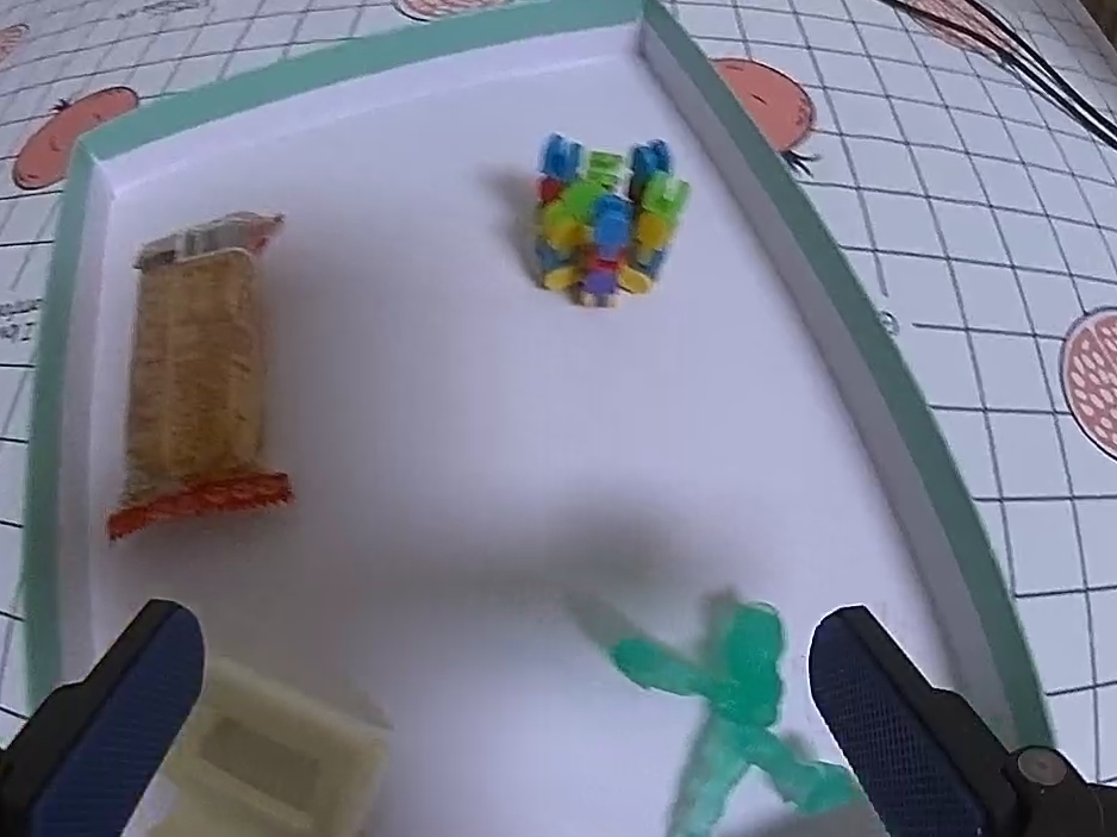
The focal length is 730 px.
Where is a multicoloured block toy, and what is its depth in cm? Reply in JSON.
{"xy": [609, 211], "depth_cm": 17.6}
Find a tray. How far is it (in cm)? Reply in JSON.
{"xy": [510, 464], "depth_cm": 19.1}
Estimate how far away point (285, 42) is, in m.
0.302
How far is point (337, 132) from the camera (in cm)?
25.9
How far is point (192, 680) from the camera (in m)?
0.095
